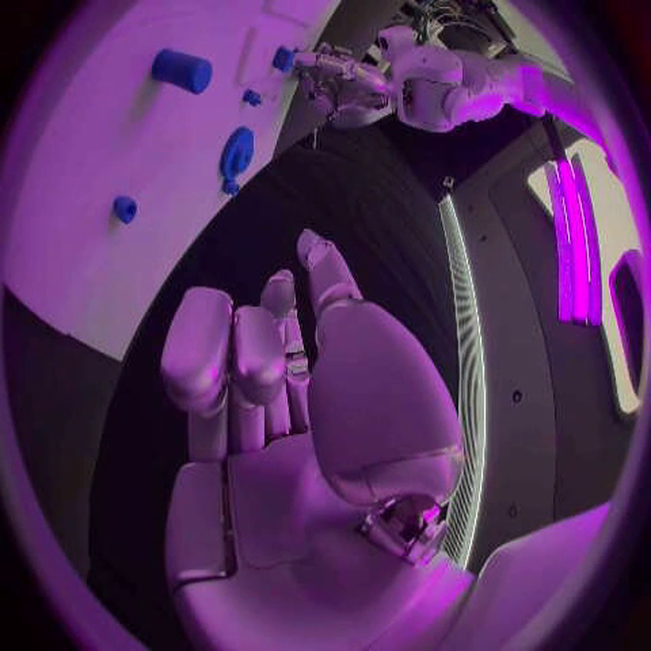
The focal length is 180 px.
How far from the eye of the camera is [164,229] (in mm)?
139

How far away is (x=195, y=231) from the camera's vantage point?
0.663ft

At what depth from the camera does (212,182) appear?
177mm

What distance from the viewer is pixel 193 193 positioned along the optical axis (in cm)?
15.5

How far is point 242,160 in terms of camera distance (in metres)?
0.185

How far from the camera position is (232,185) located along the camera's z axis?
0.206 meters

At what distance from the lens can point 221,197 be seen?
0.221 m

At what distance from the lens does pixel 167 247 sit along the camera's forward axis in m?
0.156

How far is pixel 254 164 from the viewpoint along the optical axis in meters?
0.259
